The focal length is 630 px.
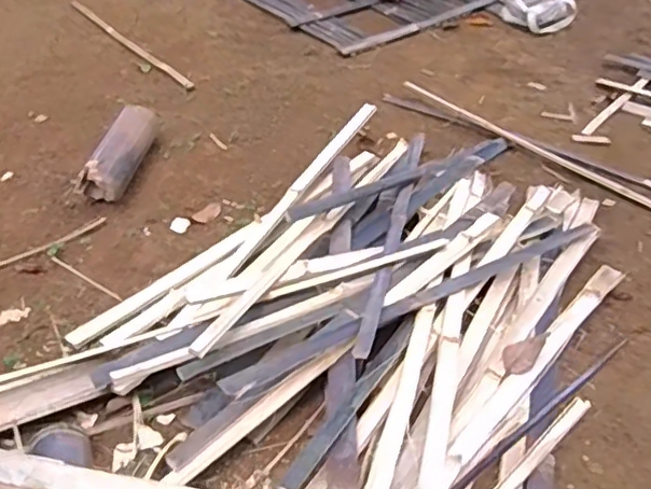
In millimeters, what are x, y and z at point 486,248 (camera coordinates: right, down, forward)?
(324, 9, 1300)

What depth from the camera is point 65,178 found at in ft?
5.09

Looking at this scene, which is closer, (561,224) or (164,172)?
(561,224)

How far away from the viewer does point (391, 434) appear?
974 mm

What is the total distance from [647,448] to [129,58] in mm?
1799

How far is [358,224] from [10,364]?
76.9cm

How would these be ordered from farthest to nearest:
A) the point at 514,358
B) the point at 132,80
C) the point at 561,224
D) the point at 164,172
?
the point at 132,80 > the point at 164,172 > the point at 561,224 > the point at 514,358

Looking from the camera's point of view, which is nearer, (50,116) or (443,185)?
(443,185)

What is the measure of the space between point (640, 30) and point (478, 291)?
5.746 feet

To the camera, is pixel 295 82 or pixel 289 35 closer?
pixel 295 82

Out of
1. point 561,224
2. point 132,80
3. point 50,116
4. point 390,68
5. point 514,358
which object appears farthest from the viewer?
point 390,68

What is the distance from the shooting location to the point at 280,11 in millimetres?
2464

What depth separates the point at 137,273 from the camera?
4.339 feet

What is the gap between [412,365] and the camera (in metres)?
1.07

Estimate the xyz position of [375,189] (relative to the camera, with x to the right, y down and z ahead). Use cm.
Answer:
(10.5, -11.8, 136.4)

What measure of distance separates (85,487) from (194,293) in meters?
0.90

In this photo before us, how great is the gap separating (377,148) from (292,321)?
32.63 inches

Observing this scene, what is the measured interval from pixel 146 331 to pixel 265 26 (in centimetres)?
158.5

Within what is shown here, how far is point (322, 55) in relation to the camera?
224.7 centimetres

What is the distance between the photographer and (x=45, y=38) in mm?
2135

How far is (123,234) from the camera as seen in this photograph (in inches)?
55.66

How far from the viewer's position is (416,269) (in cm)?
119.4

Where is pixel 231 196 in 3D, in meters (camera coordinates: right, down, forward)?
(-0.237, -0.119, 1.565)
